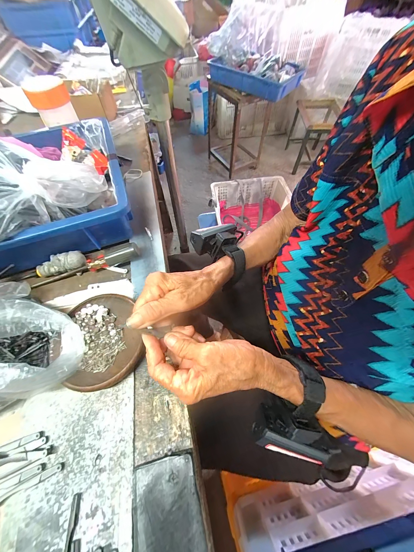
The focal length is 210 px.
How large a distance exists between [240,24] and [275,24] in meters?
0.25

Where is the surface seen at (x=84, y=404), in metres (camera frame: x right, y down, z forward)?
(-0.140, 0.145, 0.235)

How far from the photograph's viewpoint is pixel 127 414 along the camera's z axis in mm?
229

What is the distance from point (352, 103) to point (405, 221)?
5.06 inches

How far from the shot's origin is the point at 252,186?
1.01 metres

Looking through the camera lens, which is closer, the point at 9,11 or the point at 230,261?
the point at 230,261

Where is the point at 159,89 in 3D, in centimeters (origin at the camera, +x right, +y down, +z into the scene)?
(-11.1, -43.4, 48.4)

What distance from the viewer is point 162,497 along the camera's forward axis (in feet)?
0.61

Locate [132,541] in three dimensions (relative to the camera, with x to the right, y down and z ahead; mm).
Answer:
(-65, 231, 180)

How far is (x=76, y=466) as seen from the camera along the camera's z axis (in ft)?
0.68

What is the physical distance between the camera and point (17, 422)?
228 millimetres

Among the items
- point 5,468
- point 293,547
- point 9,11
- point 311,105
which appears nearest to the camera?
point 5,468

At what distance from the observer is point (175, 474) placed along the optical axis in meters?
0.20

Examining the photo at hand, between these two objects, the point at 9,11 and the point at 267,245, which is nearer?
the point at 267,245

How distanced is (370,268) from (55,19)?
54.75 inches

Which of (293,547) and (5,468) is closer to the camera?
(5,468)

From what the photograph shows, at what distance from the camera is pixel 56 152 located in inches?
16.15

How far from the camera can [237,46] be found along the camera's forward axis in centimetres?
105.7

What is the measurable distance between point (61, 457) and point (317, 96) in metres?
1.86

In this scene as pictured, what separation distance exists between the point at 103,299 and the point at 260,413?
0.24 m

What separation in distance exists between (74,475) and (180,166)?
1.65 m

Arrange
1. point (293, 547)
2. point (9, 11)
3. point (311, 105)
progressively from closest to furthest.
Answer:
1. point (293, 547)
2. point (9, 11)
3. point (311, 105)

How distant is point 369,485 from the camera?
394mm
